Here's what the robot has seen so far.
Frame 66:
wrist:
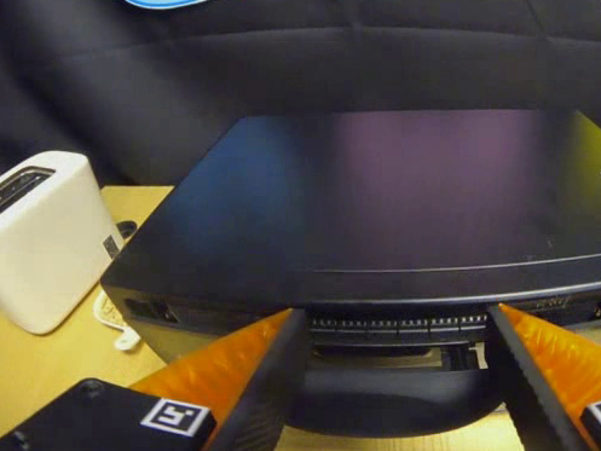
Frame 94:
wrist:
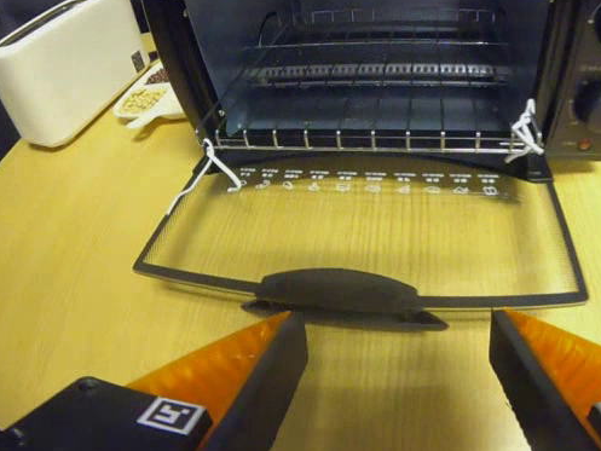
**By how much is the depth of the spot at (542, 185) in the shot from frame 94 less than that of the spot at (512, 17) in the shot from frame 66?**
24.5 centimeters

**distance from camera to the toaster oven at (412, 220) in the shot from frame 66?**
18.6 centimeters

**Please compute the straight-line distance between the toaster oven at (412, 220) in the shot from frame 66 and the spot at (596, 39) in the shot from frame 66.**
69.7 centimeters

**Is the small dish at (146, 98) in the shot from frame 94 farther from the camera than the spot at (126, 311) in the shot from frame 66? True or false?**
true

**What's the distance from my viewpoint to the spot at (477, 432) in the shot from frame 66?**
24.8 centimeters

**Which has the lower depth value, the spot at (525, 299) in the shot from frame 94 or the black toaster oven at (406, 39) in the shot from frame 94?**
the spot at (525, 299) in the shot from frame 94

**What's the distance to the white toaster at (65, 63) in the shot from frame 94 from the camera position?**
36.1 centimeters

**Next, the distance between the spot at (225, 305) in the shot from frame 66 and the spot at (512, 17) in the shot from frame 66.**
67.5 centimeters

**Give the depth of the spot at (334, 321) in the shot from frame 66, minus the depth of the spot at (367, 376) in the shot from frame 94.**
-6.1 centimeters

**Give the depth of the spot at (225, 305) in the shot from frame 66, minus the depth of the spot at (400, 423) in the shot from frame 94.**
-3.1 centimeters

